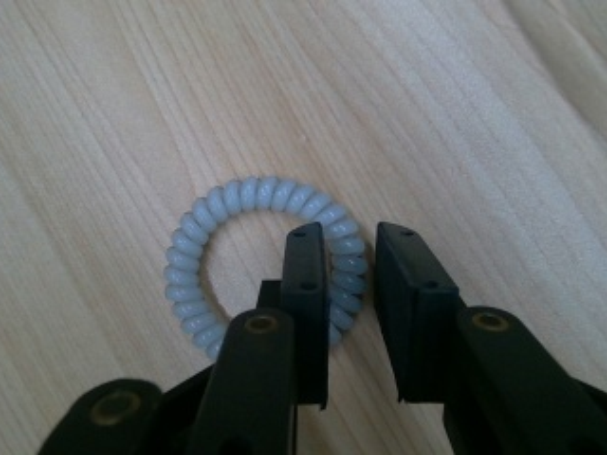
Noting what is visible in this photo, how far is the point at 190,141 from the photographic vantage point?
0.380 feet

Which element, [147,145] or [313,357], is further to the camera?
[147,145]

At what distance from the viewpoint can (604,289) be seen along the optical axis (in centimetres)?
10.7

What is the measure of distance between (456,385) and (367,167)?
6.2 cm

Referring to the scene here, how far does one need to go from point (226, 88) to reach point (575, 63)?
9.5 centimetres

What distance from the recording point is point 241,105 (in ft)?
0.38

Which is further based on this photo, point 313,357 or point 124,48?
point 124,48

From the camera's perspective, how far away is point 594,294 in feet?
0.35

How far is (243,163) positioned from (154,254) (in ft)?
0.12

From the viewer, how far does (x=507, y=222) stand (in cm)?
10.9

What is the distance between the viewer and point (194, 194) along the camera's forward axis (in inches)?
4.55

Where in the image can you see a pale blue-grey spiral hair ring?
(198, 249)

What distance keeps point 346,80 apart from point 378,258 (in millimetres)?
53

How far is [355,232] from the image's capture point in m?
0.10

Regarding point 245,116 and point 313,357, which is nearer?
point 313,357

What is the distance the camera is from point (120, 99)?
0.12 meters

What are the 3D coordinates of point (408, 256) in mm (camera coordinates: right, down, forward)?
(20, 6, 78)

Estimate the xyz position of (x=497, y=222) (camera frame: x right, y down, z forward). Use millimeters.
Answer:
(52, -1, 109)
